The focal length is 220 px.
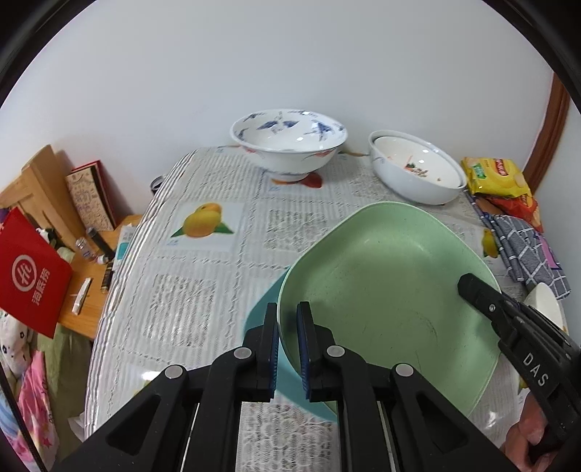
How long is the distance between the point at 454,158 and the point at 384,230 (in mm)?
475

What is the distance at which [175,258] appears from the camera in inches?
9.90

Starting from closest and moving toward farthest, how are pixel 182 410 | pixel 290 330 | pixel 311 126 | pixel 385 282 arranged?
pixel 182 410 < pixel 290 330 < pixel 385 282 < pixel 311 126

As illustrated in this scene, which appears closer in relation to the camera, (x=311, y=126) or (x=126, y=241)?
(x=311, y=126)

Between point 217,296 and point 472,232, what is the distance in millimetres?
418

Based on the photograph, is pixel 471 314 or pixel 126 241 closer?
pixel 471 314

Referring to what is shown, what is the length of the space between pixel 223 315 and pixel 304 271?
0.125 m

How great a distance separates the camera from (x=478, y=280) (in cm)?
11.6

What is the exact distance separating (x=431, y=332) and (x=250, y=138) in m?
0.372

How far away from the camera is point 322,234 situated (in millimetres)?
279

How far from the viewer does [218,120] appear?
37.9cm

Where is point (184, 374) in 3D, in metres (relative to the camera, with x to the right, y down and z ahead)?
(-0.035, 0.042, 0.063)

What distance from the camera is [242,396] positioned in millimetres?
65

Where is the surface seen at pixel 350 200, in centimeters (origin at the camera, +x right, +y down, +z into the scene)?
(9.6, -8.0, 32.4)

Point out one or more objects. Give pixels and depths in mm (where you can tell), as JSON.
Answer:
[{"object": "green plate", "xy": [385, 291], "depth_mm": 141}, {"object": "blue plate", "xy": [261, 312]}]

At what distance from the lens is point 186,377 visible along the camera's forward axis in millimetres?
62

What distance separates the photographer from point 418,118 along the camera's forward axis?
13.72 inches

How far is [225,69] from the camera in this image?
0.297 m
